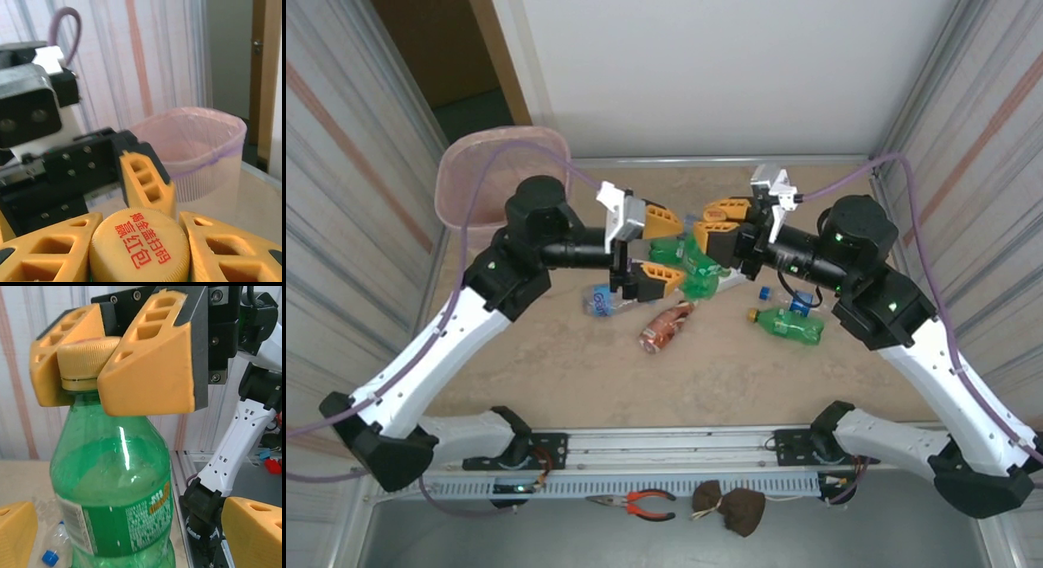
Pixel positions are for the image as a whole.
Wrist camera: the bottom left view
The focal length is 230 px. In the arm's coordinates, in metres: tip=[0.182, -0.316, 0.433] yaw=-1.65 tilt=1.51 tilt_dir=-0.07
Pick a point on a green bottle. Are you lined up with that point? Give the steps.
Green bottle: at (116, 503)
Spot straight below the gripper: (127, 528)
Error right in the image ≈ -0.004 m
Error up in the image ≈ 0.005 m
Image right, in the arm's axes = (cos(yaw), sin(yaw)) = (cos(-1.65), sin(-1.65)) = (-0.079, -0.997)
Image up, in the arm's axes = (-sin(yaw), cos(yaw)) = (0.997, -0.079)
Move = error right × image right + error up × image up = -0.004 × (-0.079, -0.997) + 0.005 × (0.997, -0.079) = (0.005, 0.004) m
Target = tip + move = (0.182, -0.316) + (0.005, 0.004) = (0.187, -0.312) m
Length of the move = √(0.005² + 0.004²) = 0.006 m
Lined up (within 0.02 m)? 0.006 < 0.02, so yes
